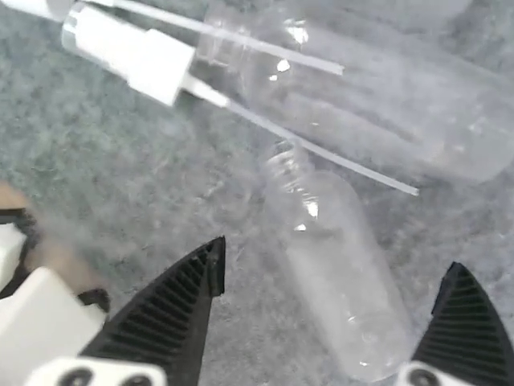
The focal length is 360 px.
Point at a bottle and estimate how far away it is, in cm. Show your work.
Position in the image: (334, 264)
Endpoints: (290, 279), (375, 241)
Size in pixels = √((375 - 290)² + (279 - 241)²) = 93 px
True size ≈ 4.8 cm
Depth = focal length · true size / size in pixels = 360 · 4.8 / 93 = 18.6 cm
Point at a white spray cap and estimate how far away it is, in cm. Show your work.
Position in the image: (150, 59)
Endpoints: (65, 20), (187, 79)
Size in pixels = √((187 - 65)² + (79 - 20)²) = 136 px
True size ≈ 5.0 cm
Depth = focal length · true size / size in pixels = 360 · 5.0 / 136 = 13.2 cm
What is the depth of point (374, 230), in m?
0.184
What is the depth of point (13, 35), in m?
0.143
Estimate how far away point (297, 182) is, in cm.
17.3
